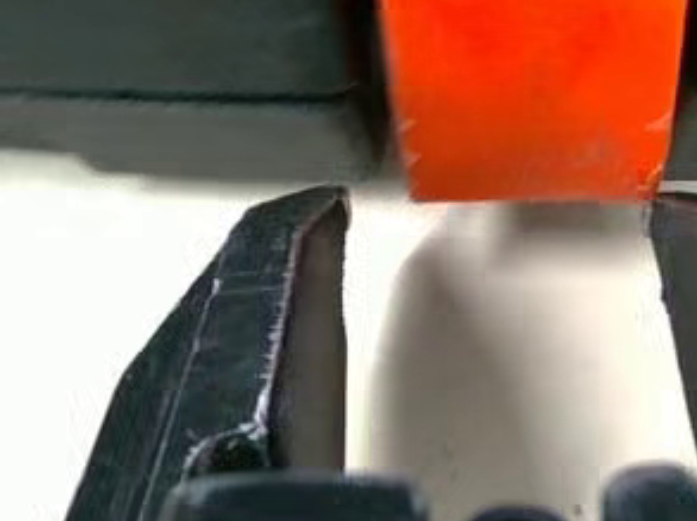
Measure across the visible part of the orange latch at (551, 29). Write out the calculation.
Real size ≈ 2.6 cm
Edges: (384, 37), (683, 24)
Apparent size = √((683 − 384)² + (37 − 24)²) = 299 px
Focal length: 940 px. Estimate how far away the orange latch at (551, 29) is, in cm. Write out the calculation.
Distance = focal length × real size / apparent size = 940 × 2.6 / 299 = 8.2 cm
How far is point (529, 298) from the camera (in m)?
0.122
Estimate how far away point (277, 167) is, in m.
0.117
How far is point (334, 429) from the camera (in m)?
0.092
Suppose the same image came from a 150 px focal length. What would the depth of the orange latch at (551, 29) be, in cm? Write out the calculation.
Distance = focal length × real size / apparent size = 150 × 2.6 / 299 = 1.3 cm
